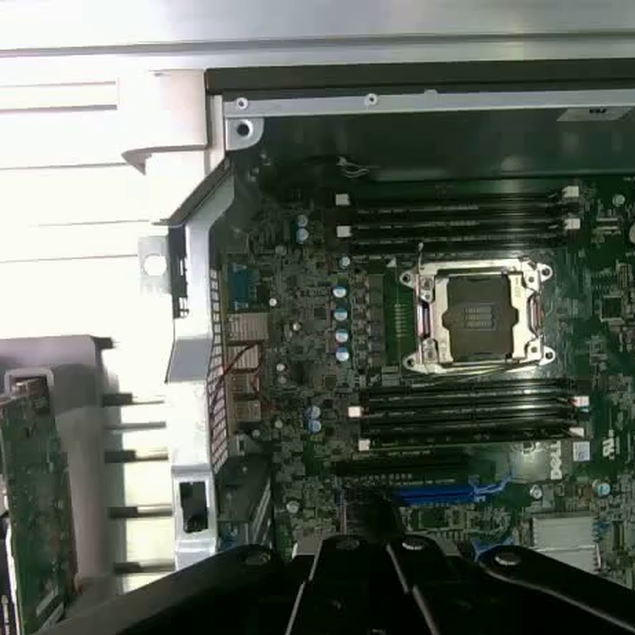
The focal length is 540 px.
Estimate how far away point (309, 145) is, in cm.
26.1
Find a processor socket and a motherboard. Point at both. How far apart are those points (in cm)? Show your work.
Processor socket: pixel (477, 306), depth ≈ 36.0 cm
Motherboard: pixel (455, 351), depth ≈ 36.0 cm
Difference in the image plane ≈ 3.4 cm
Depth difference = 36.0 − 36.0 = 0.0 cm
Distance = √(difference in the image plane² + depth difference²) = √(3.4² + 0.0²) = 3.4 cm
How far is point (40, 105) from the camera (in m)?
0.367
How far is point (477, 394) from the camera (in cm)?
36.2
